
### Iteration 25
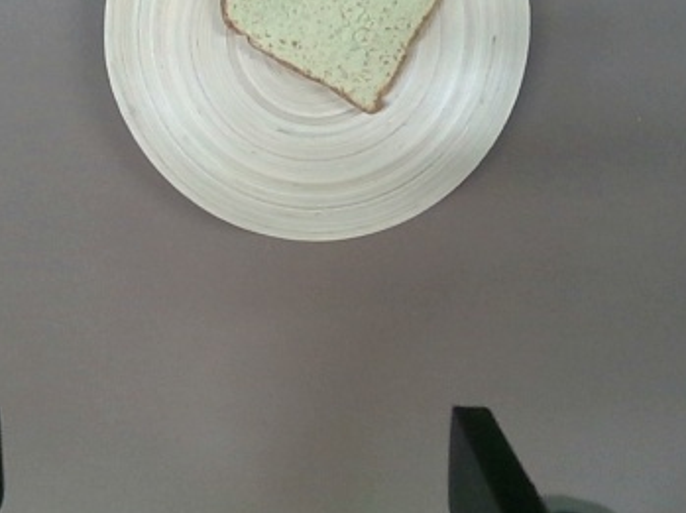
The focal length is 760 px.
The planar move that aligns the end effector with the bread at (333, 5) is 5.2 centimetres to the right and 14.2 centimetres up.
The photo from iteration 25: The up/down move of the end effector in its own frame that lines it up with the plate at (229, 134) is 4.7 centimetres up.

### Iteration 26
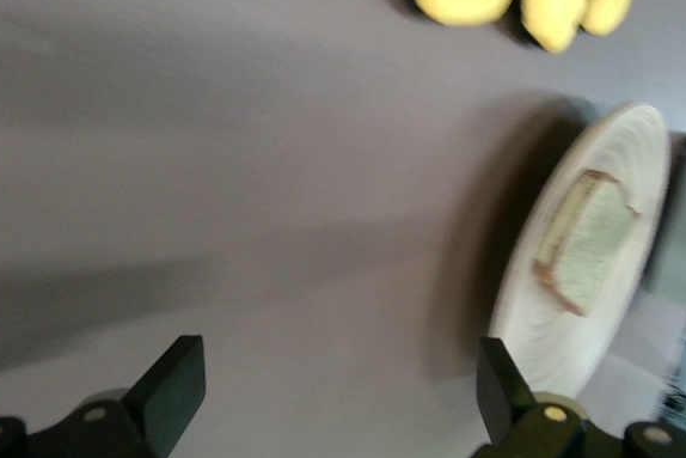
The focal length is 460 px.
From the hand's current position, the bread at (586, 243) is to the right.
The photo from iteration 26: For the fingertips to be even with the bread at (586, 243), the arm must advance 21.3 centimetres.
